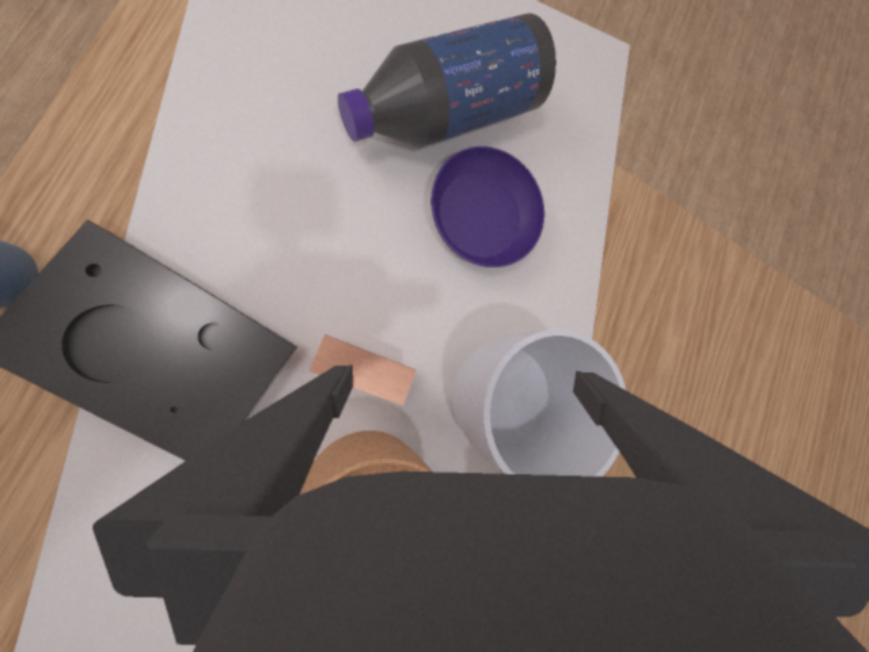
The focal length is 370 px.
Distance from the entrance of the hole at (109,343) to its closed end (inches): 0.2
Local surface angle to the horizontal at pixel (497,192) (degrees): 0
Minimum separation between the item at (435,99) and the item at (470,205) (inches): 0.4
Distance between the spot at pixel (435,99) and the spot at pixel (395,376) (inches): 7.1
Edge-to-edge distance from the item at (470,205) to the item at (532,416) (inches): 2.1
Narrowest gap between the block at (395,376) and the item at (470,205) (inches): 3.6
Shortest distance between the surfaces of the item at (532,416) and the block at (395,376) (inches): 1.4
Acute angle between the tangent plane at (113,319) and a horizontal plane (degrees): 0
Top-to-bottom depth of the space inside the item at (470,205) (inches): 0.7
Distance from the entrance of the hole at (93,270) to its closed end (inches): 0.3
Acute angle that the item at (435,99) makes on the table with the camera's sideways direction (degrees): 26
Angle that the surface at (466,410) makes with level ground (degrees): 86
